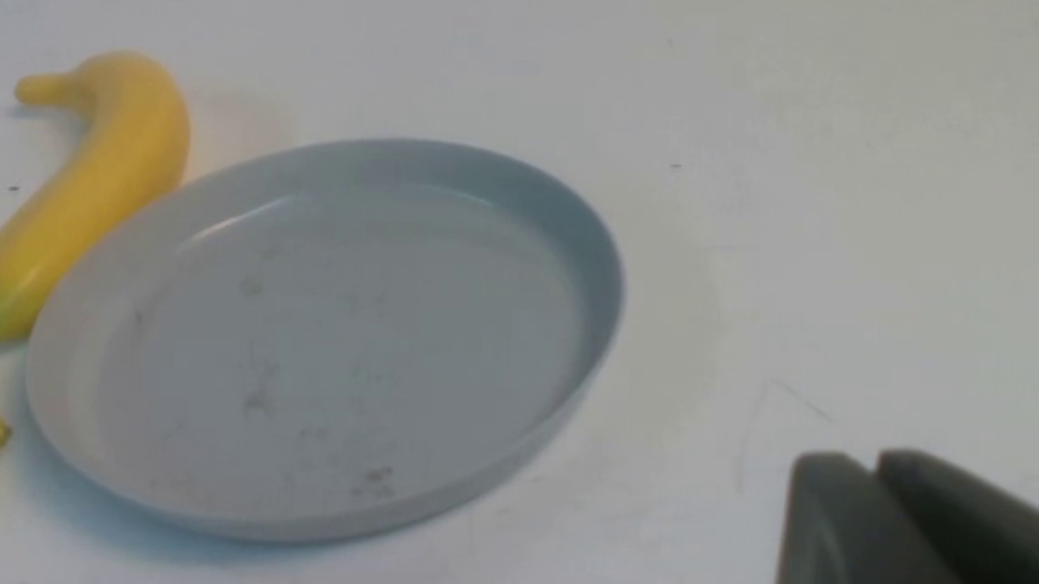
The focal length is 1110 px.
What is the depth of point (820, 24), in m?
0.498
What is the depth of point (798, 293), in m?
0.357
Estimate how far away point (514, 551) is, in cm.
29.0
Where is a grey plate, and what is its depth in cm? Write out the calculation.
Location: (325, 345)
Opposite edges: (40, 422), (619, 261)
Span in pixels = √((619 − 40)² + (422 − 261)²) = 601 px
True span ≈ 18.7 cm
Distance from the camera = focal length × true span ÷ span in pixels = 1110 × 18.7 ÷ 601 = 34.5 cm
